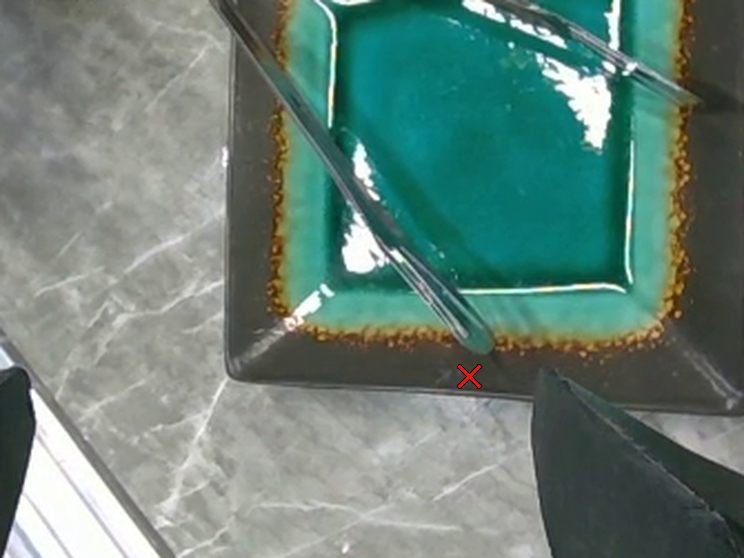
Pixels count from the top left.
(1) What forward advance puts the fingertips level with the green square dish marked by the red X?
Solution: About 10.4 centimeters.
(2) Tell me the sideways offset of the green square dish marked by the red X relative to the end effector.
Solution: Right: 6.6 centimeters.
